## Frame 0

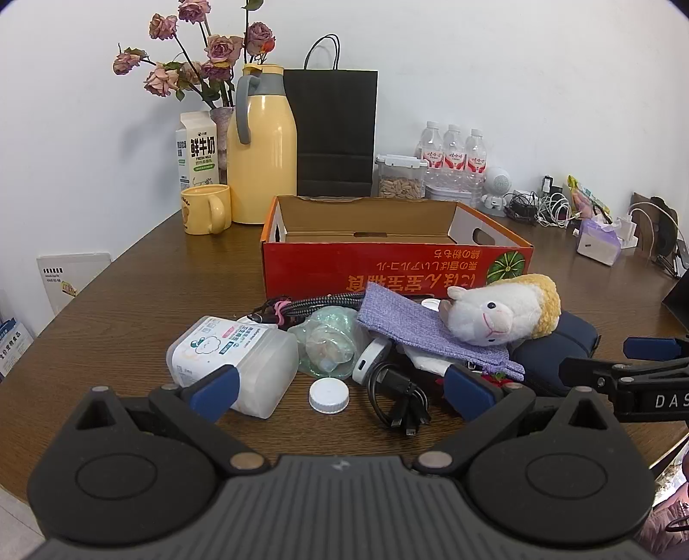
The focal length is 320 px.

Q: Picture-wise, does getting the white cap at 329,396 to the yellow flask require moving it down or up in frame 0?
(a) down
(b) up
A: (b)
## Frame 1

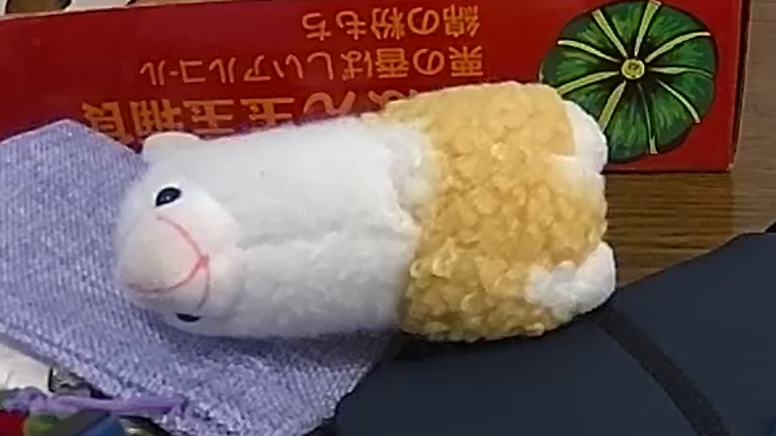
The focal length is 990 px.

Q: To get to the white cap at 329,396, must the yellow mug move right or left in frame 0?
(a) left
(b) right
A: (b)
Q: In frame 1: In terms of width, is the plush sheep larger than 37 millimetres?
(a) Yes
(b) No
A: (a)
